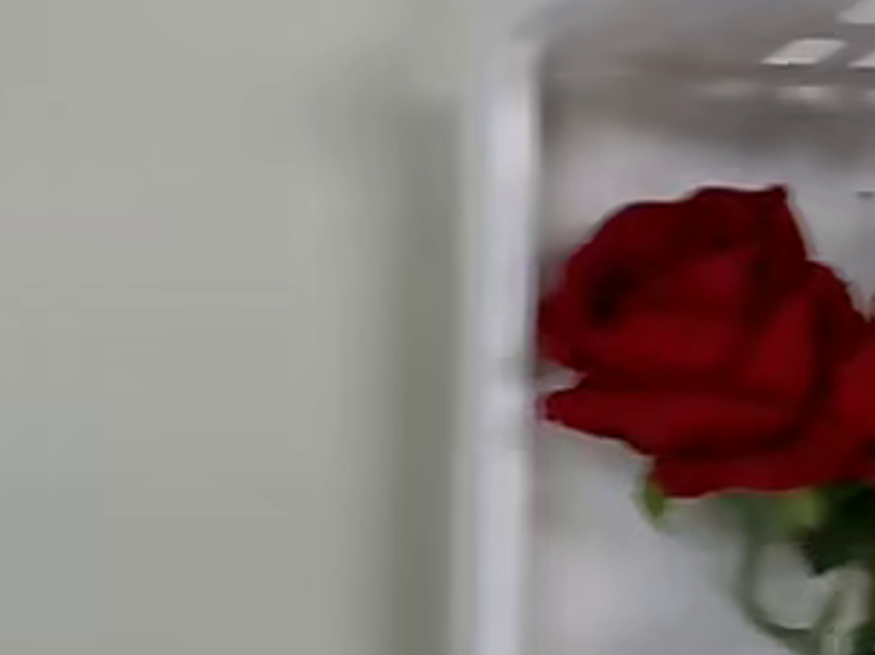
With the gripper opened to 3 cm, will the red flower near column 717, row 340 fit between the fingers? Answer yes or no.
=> no
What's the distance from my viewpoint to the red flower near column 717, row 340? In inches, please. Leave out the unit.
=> 10.3
